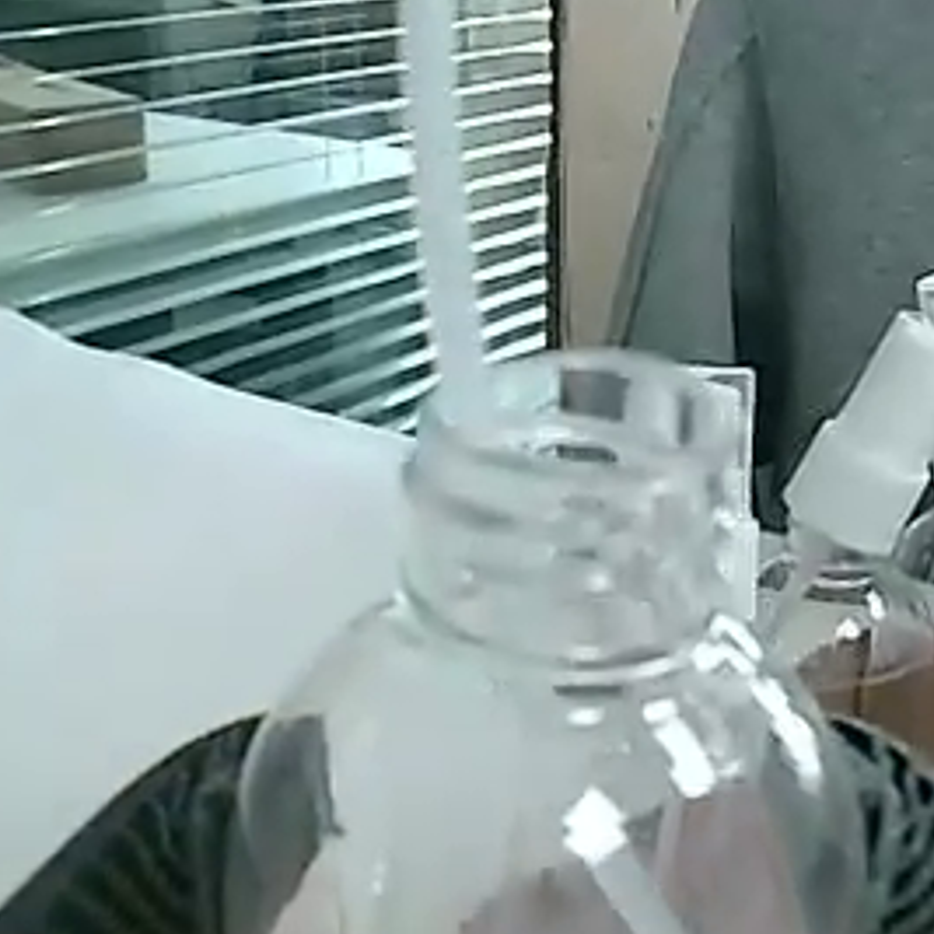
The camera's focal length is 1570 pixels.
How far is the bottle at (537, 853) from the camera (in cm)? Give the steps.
True size ≈ 4.4 cm
Edges: (232, 853), (862, 853)
Size in pixels = 862 − 232 = 630 px
Distance from the camera = focal length × true size / size in pixels = 1570 × 4.4 / 630 = 11.0 cm
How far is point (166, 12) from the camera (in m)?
0.919
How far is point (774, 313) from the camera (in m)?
0.568
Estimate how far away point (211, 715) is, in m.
0.431
